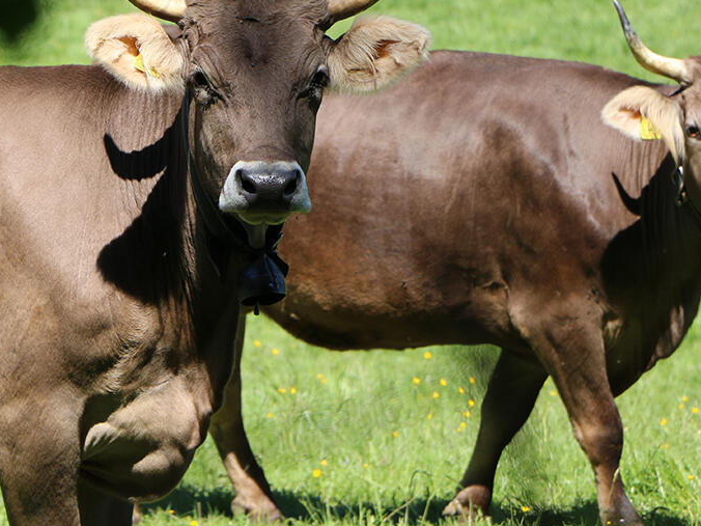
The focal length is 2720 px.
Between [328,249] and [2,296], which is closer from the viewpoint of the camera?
[2,296]

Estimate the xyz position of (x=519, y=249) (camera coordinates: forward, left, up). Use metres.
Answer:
(13.01, -0.80, 0.06)

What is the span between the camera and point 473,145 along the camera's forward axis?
44.3 feet

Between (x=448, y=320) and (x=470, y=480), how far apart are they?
2.61ft

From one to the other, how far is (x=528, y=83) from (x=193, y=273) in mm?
5489

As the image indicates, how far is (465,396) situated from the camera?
53.9 feet

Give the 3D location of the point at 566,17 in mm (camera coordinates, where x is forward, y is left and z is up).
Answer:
(33131, -2629, 2989)

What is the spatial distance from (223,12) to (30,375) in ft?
4.00

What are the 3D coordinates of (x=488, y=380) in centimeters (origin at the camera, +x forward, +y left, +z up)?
(1353, -69, -58)

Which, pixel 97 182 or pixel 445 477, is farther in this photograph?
pixel 445 477

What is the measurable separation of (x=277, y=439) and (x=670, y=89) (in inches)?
134

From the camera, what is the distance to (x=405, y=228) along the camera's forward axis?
13396 millimetres

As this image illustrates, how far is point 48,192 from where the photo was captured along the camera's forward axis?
844cm

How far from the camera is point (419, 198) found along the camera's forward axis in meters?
13.5

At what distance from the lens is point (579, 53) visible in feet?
99.8

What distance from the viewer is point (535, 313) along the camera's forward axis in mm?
12847

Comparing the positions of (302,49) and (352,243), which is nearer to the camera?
(302,49)

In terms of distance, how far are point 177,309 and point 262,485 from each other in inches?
195

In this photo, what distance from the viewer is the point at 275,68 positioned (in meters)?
7.80

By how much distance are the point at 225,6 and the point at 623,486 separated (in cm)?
542

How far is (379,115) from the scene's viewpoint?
14.0 m
